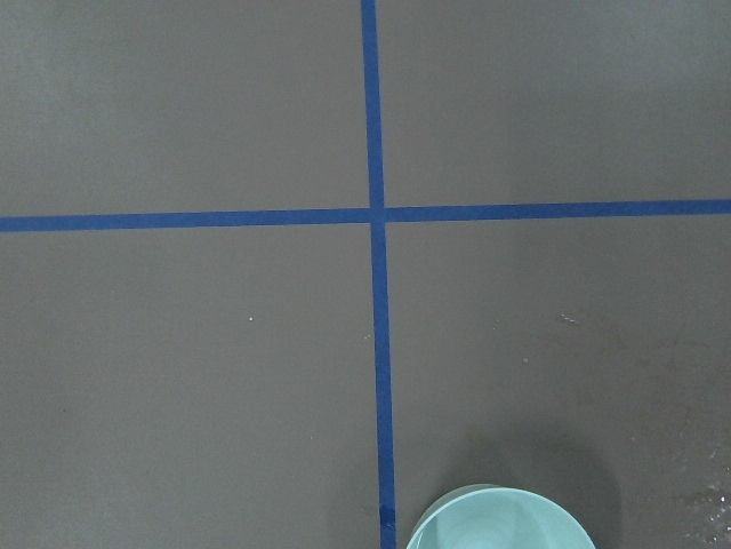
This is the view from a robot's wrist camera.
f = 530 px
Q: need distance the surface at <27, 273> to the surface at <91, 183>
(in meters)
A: 0.074 meters
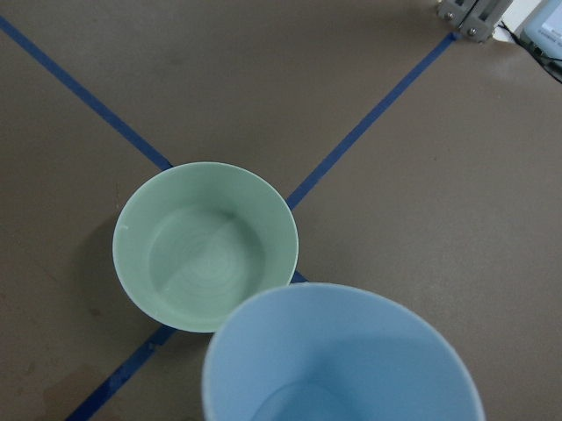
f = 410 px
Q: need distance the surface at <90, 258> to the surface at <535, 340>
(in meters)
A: 0.359 meters
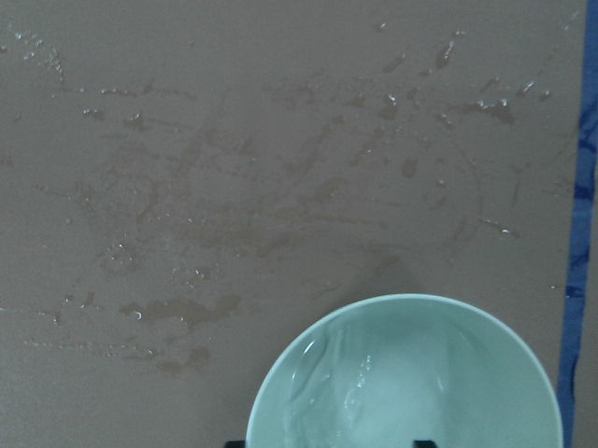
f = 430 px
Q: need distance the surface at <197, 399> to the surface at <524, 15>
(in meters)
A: 0.269 meters
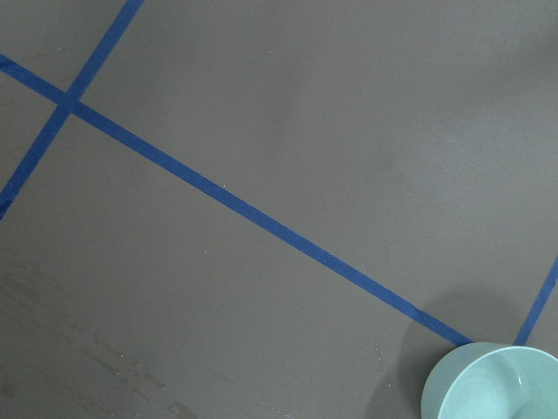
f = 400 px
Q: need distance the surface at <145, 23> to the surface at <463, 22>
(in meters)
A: 0.250 meters
